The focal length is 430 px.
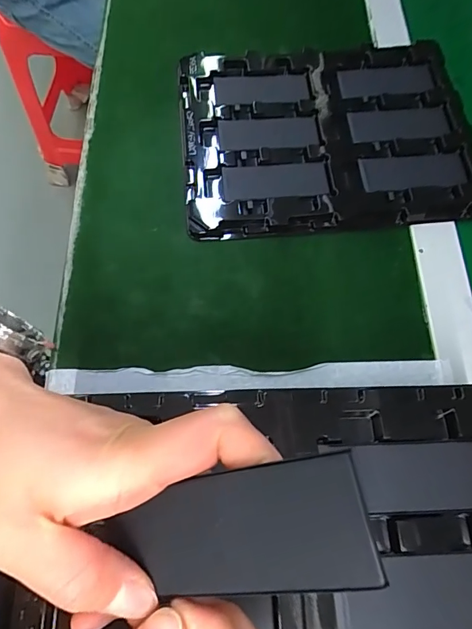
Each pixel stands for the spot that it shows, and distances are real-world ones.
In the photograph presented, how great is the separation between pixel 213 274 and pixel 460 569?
255 millimetres

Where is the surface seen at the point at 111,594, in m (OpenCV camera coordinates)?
(-0.040, 0.091, 0.139)

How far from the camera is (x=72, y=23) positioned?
763 millimetres

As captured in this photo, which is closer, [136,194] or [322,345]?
[322,345]

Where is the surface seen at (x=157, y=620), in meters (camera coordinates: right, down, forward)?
(-0.026, 0.100, 0.140)

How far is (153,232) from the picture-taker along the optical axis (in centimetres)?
37.7

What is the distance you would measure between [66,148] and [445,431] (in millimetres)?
1216

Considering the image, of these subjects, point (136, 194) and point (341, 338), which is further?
point (136, 194)

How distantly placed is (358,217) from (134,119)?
23.6cm

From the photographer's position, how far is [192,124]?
413 mm

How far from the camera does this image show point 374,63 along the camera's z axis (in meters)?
0.448

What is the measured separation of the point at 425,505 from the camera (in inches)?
9.44

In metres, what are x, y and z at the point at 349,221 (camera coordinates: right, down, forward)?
(0.101, -0.082, 0.380)

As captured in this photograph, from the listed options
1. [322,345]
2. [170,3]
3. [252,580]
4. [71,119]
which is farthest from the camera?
[71,119]

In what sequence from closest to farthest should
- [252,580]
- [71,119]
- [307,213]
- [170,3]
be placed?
[252,580] → [307,213] → [170,3] → [71,119]

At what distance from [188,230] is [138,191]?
6.2cm

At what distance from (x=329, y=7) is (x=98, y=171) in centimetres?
38.8

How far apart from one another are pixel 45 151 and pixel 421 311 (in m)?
1.168

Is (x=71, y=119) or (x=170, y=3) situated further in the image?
(x=71, y=119)

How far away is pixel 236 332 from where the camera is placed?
0.345 m

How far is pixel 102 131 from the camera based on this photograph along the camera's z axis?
1.368ft

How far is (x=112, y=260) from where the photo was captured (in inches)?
14.44

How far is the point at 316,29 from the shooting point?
0.547 meters
